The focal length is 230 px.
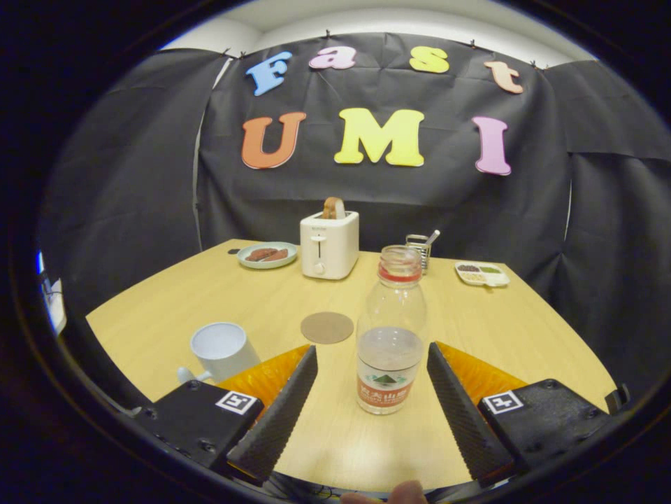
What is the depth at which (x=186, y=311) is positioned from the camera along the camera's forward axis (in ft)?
1.45

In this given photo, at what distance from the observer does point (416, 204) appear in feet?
2.61

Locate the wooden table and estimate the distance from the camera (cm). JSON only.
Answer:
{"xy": [533, 329], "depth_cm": 30.5}

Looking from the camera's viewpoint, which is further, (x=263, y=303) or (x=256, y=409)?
(x=263, y=303)

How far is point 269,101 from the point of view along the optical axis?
899mm

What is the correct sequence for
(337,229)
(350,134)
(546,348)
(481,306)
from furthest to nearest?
(350,134), (337,229), (481,306), (546,348)

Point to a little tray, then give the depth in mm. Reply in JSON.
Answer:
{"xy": [481, 273], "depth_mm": 540}

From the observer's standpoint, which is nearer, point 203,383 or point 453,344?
point 203,383

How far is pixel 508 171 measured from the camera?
0.67 metres

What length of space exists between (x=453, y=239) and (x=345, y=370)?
2.328 feet

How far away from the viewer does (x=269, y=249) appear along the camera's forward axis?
0.75 m

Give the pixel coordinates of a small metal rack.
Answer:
(420, 249)

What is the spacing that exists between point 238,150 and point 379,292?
113.7cm

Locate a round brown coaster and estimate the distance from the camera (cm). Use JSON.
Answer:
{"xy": [327, 327], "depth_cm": 39.6}

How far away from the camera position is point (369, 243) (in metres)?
0.87

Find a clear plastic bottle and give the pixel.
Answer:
[391,332]

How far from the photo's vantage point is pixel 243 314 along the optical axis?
0.44 m

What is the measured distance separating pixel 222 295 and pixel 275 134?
2.772 ft

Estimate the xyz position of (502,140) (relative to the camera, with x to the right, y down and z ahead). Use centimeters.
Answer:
(65.7, -54.9, 64.7)

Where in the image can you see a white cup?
[223,350]

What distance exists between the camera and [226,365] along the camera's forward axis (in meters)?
0.20

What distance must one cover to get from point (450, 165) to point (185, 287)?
1.01 m

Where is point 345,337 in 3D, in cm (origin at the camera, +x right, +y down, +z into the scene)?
(1.3, 16.6, 36.6)
